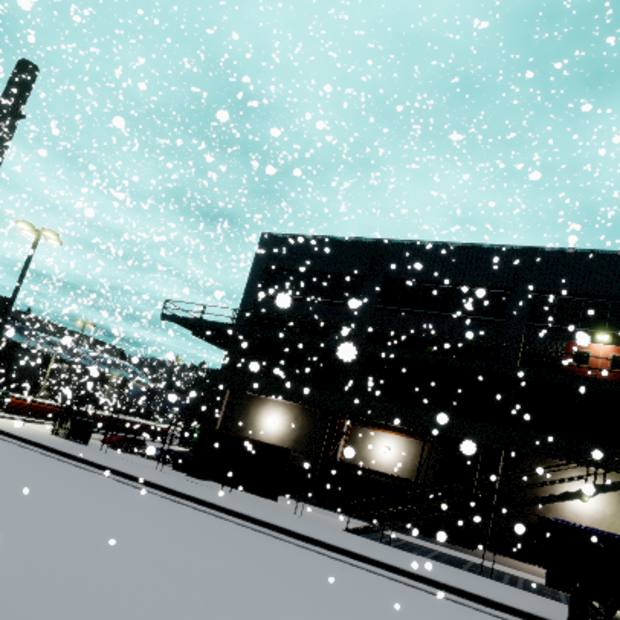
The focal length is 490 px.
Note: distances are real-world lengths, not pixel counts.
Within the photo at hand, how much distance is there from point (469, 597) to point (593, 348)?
15386 millimetres

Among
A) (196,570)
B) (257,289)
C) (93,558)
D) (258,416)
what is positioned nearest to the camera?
(93,558)

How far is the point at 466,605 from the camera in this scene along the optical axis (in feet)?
35.4

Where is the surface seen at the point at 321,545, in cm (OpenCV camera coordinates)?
(34, 658, 1305)

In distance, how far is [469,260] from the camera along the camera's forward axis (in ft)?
86.5

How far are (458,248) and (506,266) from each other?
9.11ft

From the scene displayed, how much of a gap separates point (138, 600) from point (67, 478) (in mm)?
9213

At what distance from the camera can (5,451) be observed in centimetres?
1668

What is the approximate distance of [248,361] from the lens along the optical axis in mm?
29944

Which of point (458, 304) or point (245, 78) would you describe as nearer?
point (245, 78)

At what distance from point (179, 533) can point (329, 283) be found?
20.1 meters

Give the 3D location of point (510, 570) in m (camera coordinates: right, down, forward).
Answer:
(7.50, 9.72, 17.14)

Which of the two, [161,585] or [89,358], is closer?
[161,585]

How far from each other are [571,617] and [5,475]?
14.1 meters

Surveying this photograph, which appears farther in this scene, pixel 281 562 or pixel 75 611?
pixel 281 562

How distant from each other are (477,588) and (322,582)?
4.61m

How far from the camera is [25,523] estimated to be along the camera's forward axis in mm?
9149

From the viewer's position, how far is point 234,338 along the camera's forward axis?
30.7m

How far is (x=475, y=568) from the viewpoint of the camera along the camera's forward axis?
15.6 metres

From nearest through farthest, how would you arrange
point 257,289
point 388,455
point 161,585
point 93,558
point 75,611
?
point 75,611, point 161,585, point 93,558, point 388,455, point 257,289

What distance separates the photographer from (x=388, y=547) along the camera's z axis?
14.7m

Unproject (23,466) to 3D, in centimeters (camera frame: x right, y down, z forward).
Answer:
(-858, 478, 1475)

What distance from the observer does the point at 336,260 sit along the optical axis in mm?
29885
